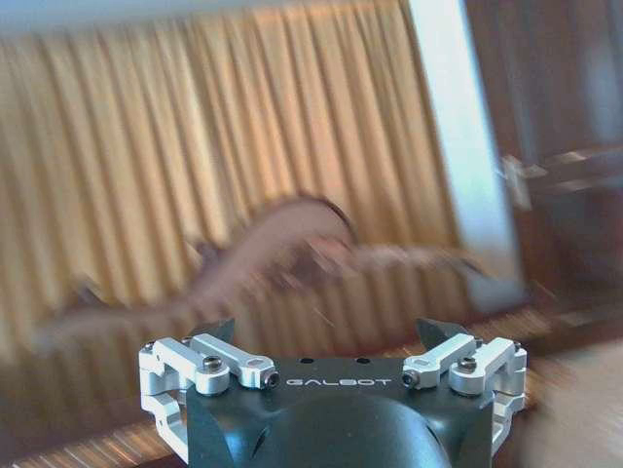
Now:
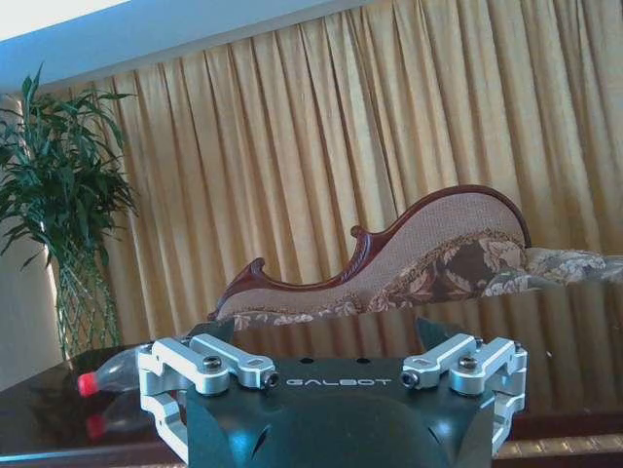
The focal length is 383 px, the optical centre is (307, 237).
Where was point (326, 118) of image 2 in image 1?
[163, 128]
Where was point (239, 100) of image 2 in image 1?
[59, 103]
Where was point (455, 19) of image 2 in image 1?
[285, 43]
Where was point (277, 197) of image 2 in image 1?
[110, 211]
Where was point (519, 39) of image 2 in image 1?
[339, 68]
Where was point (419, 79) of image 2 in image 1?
[255, 96]
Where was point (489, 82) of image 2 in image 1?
[317, 103]
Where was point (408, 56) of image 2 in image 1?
[244, 73]
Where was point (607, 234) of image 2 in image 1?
[416, 236]
